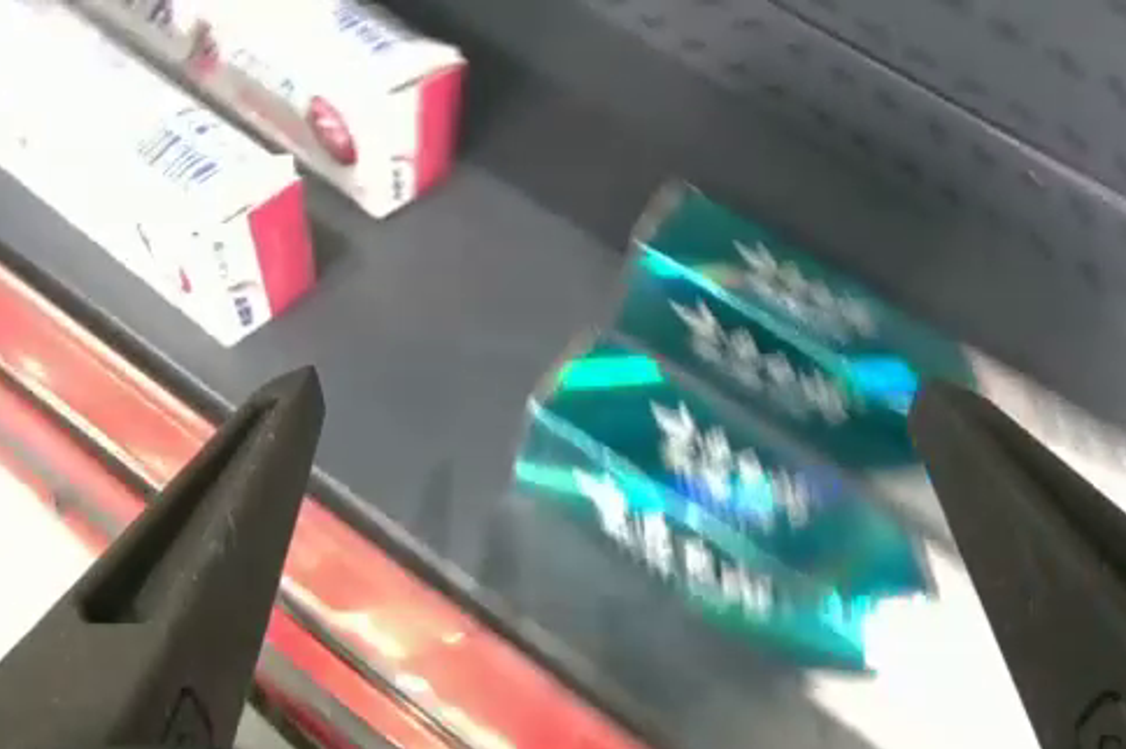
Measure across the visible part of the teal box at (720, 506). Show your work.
Physical size ≈ 5.9 cm
Edges: (669, 584), (764, 441)
Apparent size = √((764 − 669)² + (584 − 441)²) = 172 px
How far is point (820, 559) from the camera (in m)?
0.23
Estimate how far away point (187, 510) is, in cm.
9.2
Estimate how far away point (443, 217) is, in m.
0.34
